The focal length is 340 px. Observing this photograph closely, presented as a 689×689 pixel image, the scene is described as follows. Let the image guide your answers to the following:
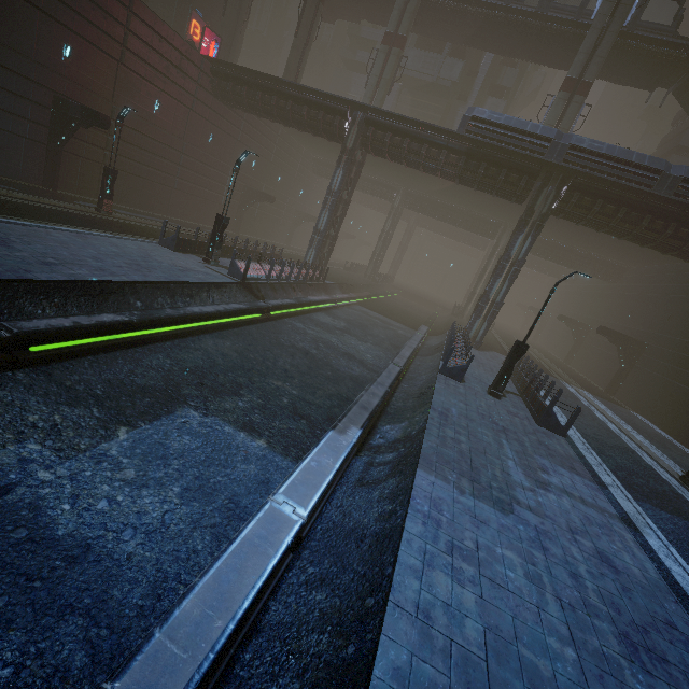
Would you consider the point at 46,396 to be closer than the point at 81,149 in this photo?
Yes

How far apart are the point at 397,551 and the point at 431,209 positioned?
43.3 meters

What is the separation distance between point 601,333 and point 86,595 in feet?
113

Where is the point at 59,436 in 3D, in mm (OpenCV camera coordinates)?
(-4798, 1551, 5805)

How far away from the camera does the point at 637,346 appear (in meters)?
27.6

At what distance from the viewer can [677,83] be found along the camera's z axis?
31.0 metres

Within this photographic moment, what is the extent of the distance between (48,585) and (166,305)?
9.57 metres

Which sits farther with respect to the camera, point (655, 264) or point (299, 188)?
point (299, 188)

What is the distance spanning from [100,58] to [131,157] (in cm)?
539

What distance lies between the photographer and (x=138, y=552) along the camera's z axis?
4570 mm

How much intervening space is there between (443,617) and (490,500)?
130 inches

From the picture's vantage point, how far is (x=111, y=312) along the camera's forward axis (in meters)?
9.14

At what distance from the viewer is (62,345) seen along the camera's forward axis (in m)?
7.86

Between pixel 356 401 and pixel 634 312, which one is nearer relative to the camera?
pixel 356 401

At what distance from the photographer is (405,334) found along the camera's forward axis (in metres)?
25.9

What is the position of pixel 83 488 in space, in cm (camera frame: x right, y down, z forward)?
(-388, 213, 512)

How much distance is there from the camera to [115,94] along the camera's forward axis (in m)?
21.7

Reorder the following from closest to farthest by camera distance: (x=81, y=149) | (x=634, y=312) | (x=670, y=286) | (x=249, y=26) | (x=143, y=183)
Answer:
(x=81, y=149) < (x=143, y=183) < (x=670, y=286) < (x=634, y=312) < (x=249, y=26)

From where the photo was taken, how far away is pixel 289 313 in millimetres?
18047

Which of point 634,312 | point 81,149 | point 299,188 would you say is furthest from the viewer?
point 299,188

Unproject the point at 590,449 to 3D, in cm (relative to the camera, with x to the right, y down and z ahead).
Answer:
(899, 384, 1259)

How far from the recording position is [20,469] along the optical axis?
5.02m

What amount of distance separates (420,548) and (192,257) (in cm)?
1691
